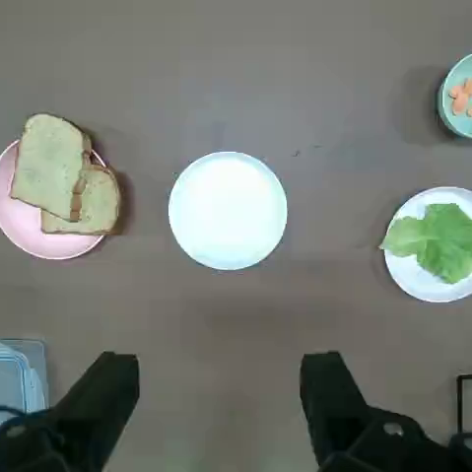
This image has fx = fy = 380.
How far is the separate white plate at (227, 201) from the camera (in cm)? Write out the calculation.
Physical size ≈ 18.5 cm
Opposite edges: (168, 210), (287, 210)
Size in the image = 287 - 168 = 119 px
Depth = focal length × physical size / size in the image = 380 × 18.5 / 119 = 59.1 cm
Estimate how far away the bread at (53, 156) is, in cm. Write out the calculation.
Physical size ≈ 13.5 cm
Opposite edges: (42, 208), (62, 119)
Size in the image = √((62 - 42)² + (208 - 119)²) = 91 px
Depth = focal length × physical size / size in the image = 380 × 13.5 / 91 = 56.4 cm
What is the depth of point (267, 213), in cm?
59.8
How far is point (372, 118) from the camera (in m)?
0.59
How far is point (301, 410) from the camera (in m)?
0.66
